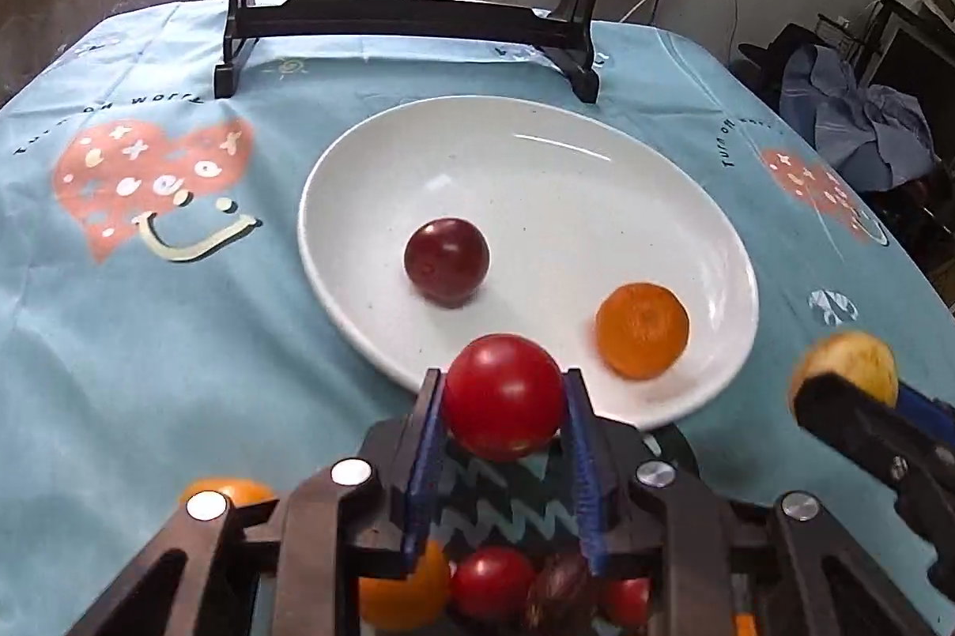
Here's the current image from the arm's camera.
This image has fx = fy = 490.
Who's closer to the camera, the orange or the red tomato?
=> the red tomato
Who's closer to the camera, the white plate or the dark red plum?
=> the dark red plum
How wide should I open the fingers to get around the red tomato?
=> 2.8 centimetres
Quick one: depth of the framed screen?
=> 42.5 centimetres
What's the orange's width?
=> 4.6 centimetres
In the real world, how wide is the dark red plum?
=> 4.0 centimetres
